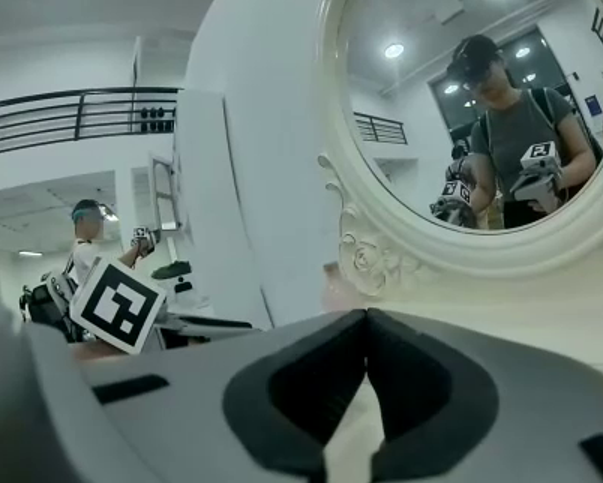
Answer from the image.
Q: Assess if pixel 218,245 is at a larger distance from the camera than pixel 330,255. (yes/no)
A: Yes.
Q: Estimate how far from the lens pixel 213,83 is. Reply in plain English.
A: About 129.4cm from the camera.
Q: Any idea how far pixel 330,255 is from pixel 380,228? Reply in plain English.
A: Roughly 24.0cm in a straight line.
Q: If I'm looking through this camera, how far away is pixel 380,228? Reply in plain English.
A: The depth is 36.0cm.
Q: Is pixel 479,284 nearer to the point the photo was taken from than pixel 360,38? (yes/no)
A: Yes.
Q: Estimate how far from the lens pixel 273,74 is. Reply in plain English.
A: Approximately 63.1cm.
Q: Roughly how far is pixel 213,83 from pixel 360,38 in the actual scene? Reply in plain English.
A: Best guess: 136.0cm.
